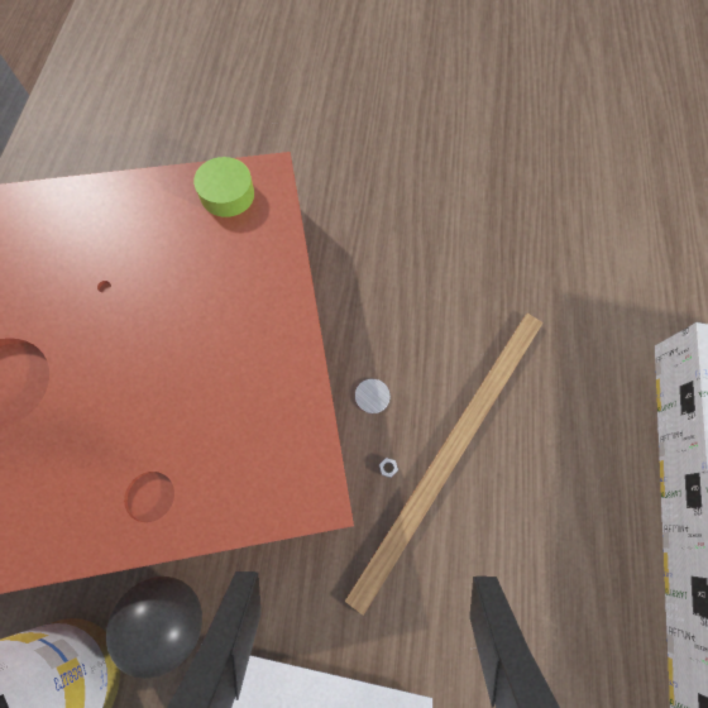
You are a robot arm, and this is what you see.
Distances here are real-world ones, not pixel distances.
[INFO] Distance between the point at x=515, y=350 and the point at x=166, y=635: 9.6 in
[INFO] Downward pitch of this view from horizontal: 70°
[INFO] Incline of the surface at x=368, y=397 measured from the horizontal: 0°
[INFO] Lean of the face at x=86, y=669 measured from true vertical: 0°
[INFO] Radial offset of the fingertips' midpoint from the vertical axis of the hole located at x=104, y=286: 7.7 in
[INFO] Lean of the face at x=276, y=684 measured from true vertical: 52°
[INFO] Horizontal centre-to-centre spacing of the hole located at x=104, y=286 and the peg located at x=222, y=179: 3.4 in
